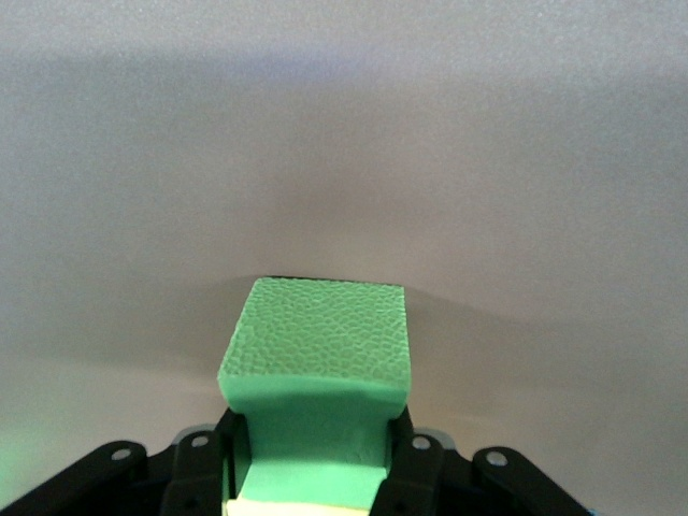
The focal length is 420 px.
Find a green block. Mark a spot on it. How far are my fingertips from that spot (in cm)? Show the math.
Where the fingertips would meet: at (321, 420), depth ≈ 16.4 cm
Green block: at (316, 368), depth ≈ 13.0 cm
Forward = object depth - fingertip depth = 13.0 - 16.4 = -3.4 cm
Right of the fingertips ≈ 0.1 cm
Down from the fingertips ≈ -2.9 cm
Straight-line distance = sqrt(forward^2 + right^2 + down^2) = sqrt((-3.4)^2 + 0.1^2 + (-2.9)^2) = 4.5 cm
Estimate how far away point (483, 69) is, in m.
0.133
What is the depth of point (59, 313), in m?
0.203
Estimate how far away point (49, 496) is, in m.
0.092
